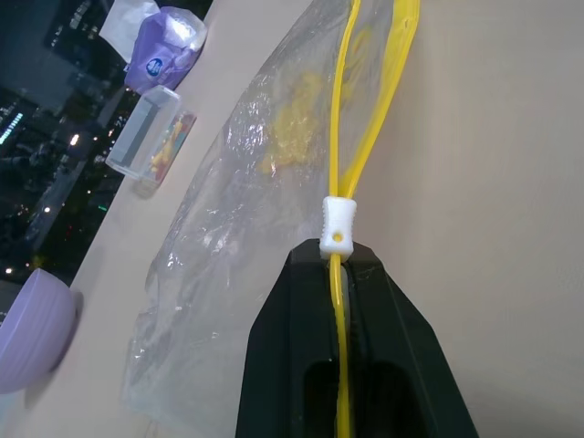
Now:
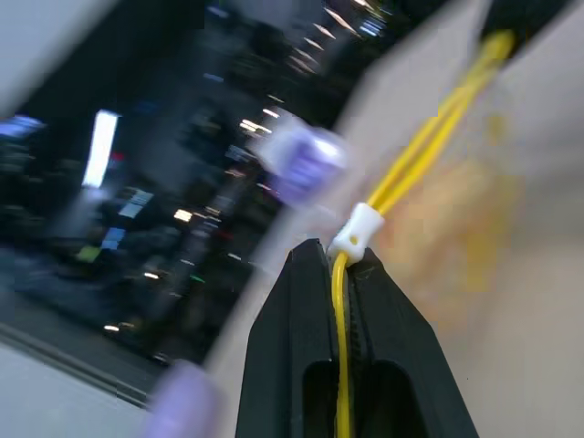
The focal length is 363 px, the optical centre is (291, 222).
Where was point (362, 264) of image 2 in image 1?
on the gripper
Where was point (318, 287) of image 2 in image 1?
on the gripper
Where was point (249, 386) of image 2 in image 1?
on the gripper
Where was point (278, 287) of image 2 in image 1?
on the gripper
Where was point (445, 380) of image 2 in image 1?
on the gripper
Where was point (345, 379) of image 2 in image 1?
on the gripper
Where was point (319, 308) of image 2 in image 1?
on the gripper
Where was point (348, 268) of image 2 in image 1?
on the gripper
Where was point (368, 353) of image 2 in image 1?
on the gripper
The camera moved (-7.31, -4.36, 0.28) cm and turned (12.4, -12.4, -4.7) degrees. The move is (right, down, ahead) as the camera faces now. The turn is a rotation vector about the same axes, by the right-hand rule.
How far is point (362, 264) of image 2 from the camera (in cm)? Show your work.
Same point in image 1: it moves with the camera, so can't triangulate
Estimated depth ≈ 7.8 cm
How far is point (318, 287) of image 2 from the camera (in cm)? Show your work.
Same point in image 1: it moves with the camera, so can't triangulate
Estimated depth ≈ 7.1 cm
